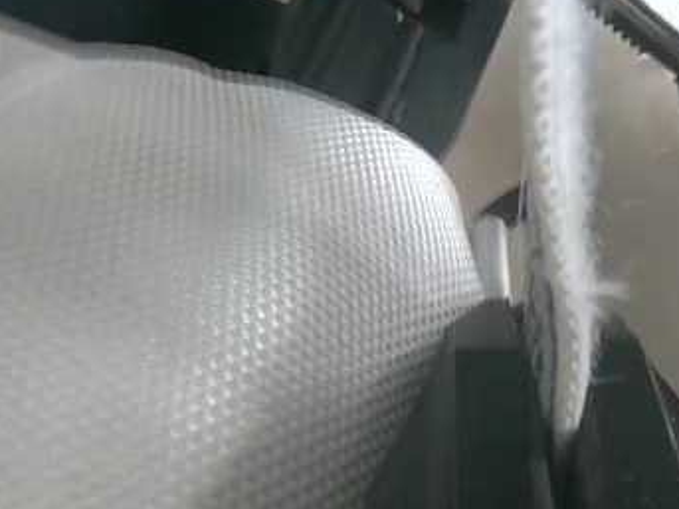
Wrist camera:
Range to the spot at (499, 446)? Answer in centimetres.
The spot at (499, 446) has a depth from the camera of 6.2 centimeters.
Please tell me the depth of the spot at (511, 367) as seen from the camera. Answer in centimetres.
Along the camera's viewing axis, the spot at (511, 367) is 7.0 centimeters out.
Determine whether the spot at (301, 262) or the spot at (670, 16) is closer to the camera.
Of the spot at (301, 262) and the spot at (670, 16), nearest the camera position is the spot at (301, 262).
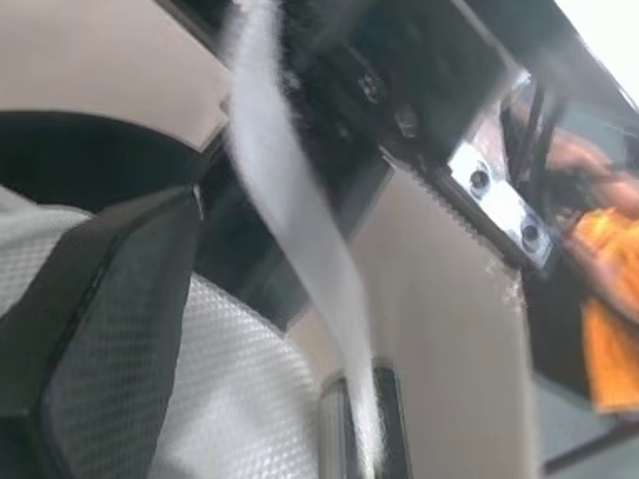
Range to the spot at (459, 204)? Answer in centimetres.
The spot at (459, 204) has a depth from the camera of 13.2 centimeters.
Please tell me the depth of the spot at (306, 414) as seen from the camera. Answer in centimetres.
Along the camera's viewing axis, the spot at (306, 414) is 11.1 centimeters out.
Determine whether the spot at (324, 476) or the spot at (579, 35) is closer to the camera.
Of the spot at (324, 476) and the spot at (579, 35), nearest the camera position is the spot at (579, 35).
